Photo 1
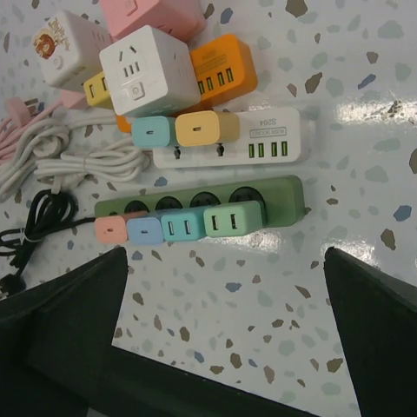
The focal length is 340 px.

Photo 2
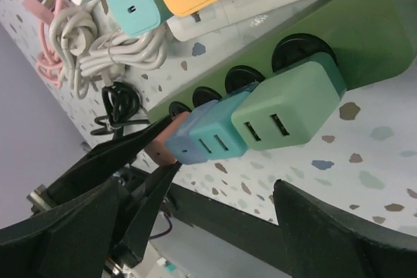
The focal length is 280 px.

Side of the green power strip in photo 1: right.
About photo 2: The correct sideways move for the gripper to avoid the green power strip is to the left.
